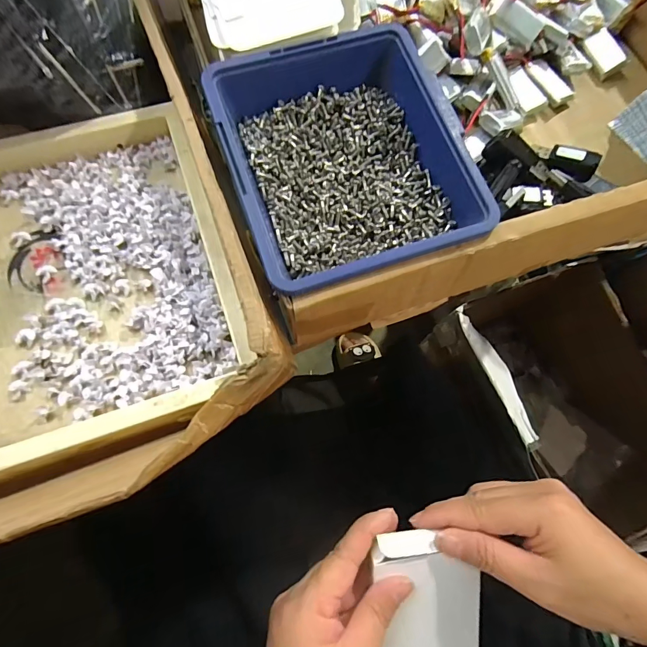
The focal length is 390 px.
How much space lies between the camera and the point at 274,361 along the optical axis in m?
0.19

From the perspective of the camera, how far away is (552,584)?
212mm

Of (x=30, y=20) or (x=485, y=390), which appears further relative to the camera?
(x=485, y=390)

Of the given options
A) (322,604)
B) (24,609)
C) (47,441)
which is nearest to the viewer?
(47,441)

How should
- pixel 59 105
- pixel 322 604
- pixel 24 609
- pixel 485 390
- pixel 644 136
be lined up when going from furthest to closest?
pixel 24 609 → pixel 485 390 → pixel 644 136 → pixel 59 105 → pixel 322 604

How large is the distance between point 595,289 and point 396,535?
63.1 cm

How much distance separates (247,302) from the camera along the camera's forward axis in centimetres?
18.4

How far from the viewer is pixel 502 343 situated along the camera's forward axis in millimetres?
895

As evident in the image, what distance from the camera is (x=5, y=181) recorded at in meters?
0.25

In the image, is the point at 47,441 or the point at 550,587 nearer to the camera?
the point at 47,441

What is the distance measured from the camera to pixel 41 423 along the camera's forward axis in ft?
0.67

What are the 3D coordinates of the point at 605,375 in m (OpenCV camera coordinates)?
(0.506, 0.094, 0.705)

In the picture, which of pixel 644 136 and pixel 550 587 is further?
pixel 644 136

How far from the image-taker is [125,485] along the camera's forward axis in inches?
7.07

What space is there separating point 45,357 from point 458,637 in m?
0.30

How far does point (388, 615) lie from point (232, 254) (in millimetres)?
218

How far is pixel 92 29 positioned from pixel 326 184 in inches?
6.30

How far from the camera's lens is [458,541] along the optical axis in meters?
0.23

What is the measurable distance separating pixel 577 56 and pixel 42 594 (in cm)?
133.0

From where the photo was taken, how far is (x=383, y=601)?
0.739 ft

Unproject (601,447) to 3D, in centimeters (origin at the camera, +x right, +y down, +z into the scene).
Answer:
(47.5, 21.1, 67.3)

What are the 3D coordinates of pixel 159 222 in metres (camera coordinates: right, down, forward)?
(-0.099, -0.061, 0.237)

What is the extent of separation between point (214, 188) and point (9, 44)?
0.14 m
